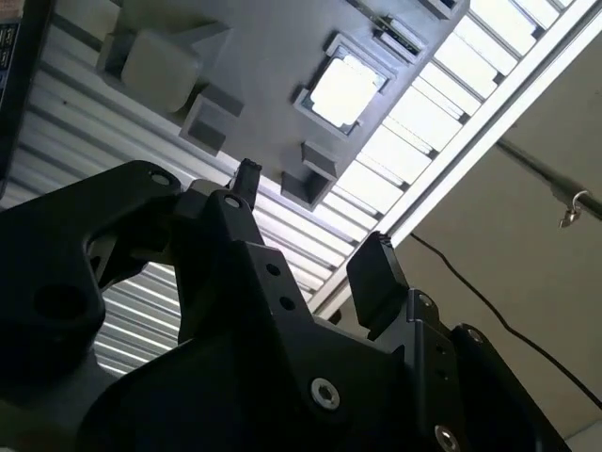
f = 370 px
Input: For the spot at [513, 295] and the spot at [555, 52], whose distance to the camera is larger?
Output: spot at [513, 295]
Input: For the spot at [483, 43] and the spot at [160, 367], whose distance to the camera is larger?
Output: spot at [483, 43]
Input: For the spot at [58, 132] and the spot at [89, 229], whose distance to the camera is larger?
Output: spot at [58, 132]
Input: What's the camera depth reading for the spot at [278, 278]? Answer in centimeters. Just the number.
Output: 8.3
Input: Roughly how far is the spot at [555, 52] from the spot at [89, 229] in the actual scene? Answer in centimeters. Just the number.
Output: 36.6
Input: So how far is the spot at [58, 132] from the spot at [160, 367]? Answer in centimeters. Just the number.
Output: 34.4
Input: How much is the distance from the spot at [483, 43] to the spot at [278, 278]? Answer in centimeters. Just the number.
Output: 30.6
